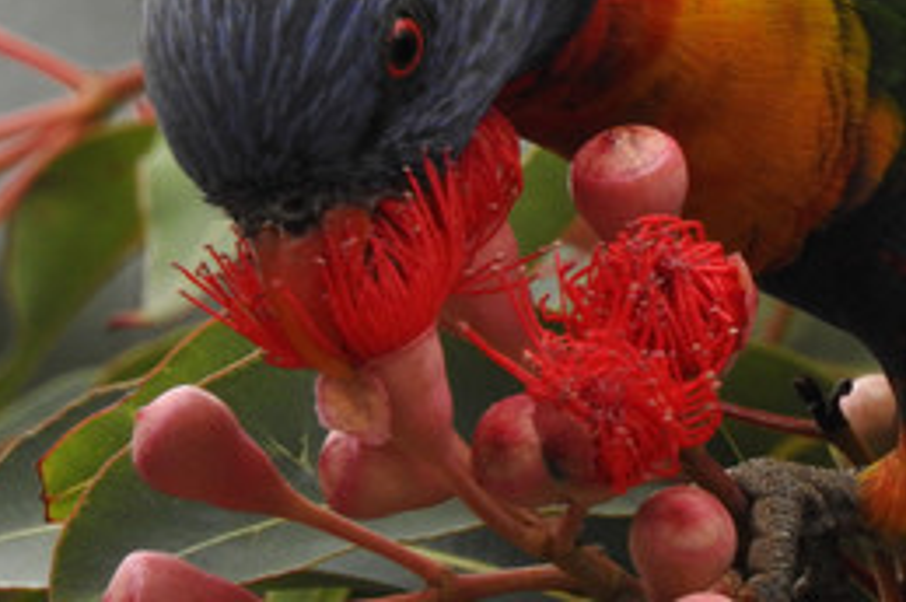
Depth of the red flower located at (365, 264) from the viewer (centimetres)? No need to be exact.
30 centimeters
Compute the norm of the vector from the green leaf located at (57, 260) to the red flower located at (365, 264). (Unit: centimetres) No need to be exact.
11 centimeters
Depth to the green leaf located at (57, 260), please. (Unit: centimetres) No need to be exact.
39 centimeters
